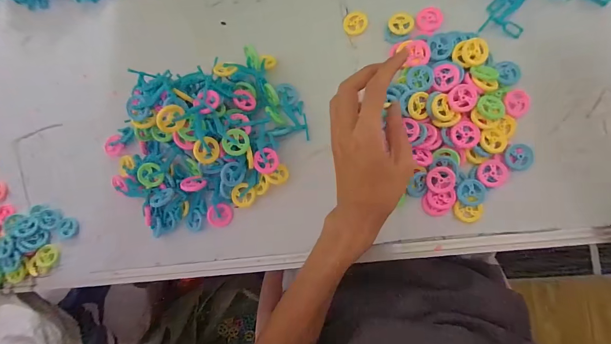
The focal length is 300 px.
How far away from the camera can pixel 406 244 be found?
0.346 metres

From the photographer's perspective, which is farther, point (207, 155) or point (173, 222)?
point (173, 222)

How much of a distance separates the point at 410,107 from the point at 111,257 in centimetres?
45.9

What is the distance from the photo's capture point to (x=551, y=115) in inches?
13.34

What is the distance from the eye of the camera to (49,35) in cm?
45.3

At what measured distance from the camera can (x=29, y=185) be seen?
0.431 meters

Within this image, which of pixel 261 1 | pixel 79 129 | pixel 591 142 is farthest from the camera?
pixel 79 129

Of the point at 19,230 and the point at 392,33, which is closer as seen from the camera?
the point at 392,33

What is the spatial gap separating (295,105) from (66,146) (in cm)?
35.7

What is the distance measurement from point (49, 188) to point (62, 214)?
5.2 centimetres

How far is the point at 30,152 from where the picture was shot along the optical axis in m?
0.445

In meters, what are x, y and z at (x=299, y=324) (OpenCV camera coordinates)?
(-0.006, 0.152, 0.298)

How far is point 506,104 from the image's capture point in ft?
1.100

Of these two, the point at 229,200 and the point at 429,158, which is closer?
the point at 429,158

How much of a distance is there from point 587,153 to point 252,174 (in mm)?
380

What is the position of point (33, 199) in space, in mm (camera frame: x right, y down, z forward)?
(-389, 39, 430)

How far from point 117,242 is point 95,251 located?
28 millimetres

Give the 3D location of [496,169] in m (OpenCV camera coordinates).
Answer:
(0.209, -0.003, 0.329)

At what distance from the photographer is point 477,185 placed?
33.0 centimetres

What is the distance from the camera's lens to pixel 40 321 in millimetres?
429

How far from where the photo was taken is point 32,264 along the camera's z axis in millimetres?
420

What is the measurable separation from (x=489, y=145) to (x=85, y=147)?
55.5cm

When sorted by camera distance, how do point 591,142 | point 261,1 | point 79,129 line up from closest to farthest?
point 591,142 < point 261,1 < point 79,129
